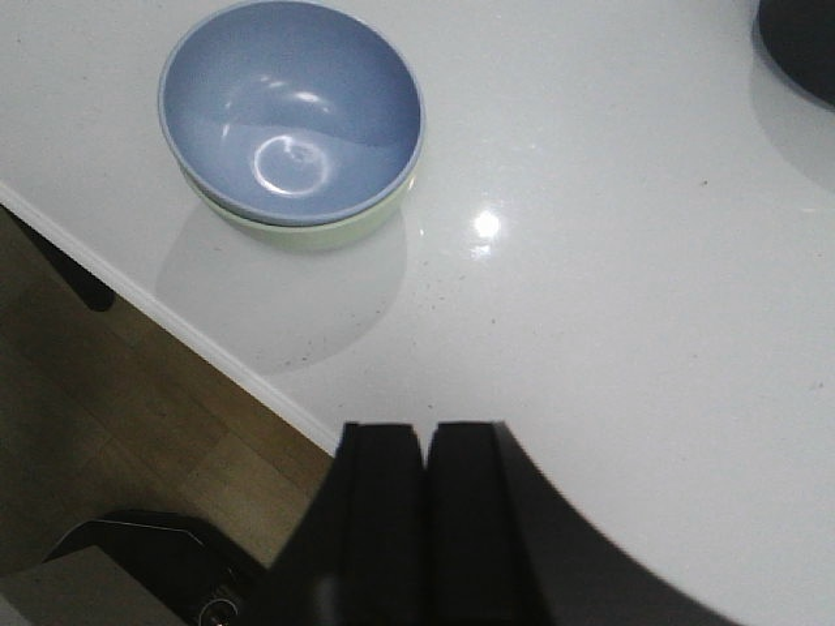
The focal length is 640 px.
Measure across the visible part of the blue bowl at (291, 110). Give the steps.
True span ≈ 12.9 cm
Edges: (159, 114), (423, 114)
Span in the image = 423 - 159 = 264 px
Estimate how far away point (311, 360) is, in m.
0.341
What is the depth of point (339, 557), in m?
0.078
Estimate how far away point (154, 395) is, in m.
1.050
